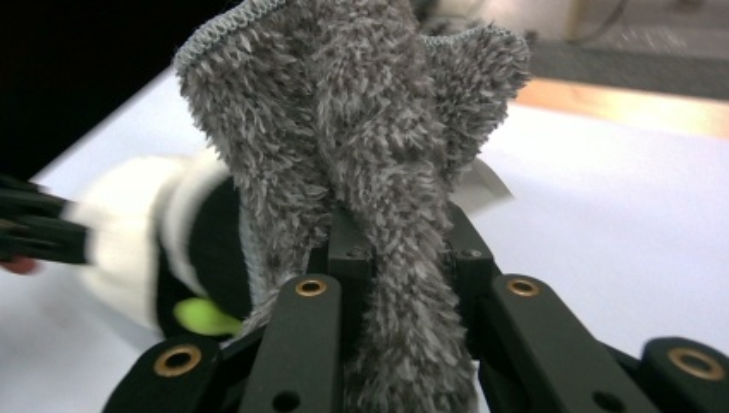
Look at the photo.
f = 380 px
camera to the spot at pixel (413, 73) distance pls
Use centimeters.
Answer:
Looks like 8.9 cm.
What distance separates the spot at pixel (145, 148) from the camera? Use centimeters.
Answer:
I'd estimate 44.3 cm.
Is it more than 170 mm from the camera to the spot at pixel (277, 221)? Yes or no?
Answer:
No
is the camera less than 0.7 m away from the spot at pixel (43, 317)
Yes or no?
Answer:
Yes
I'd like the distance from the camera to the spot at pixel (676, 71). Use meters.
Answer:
The depth is 1.164 m.
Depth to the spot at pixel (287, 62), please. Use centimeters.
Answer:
About 9.4 cm from the camera.
